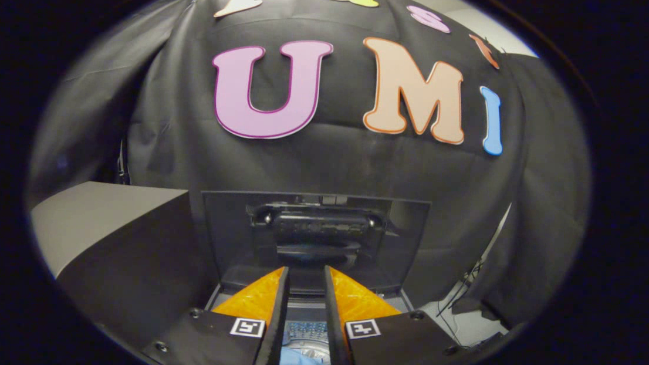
The camera is separated from the spot at x=218, y=137 by 16.6 in.
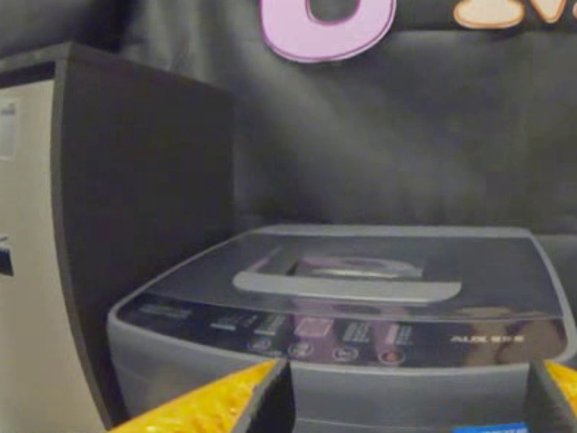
The camera is separated from the tall cabinet at x=28, y=248 by 13.3 in.
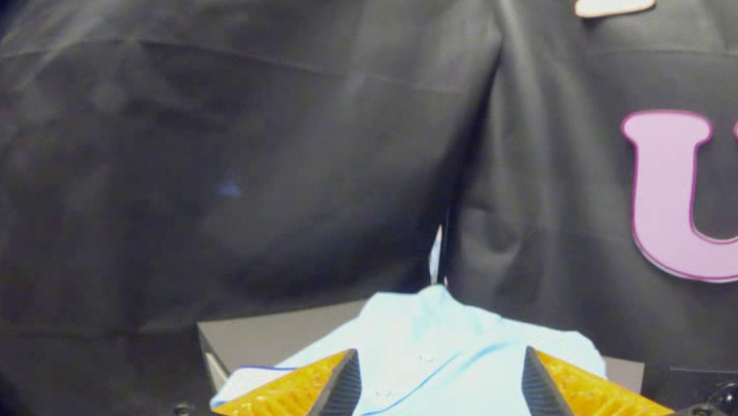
The camera is separated from the spot at x=299, y=41 by 15.4 in.
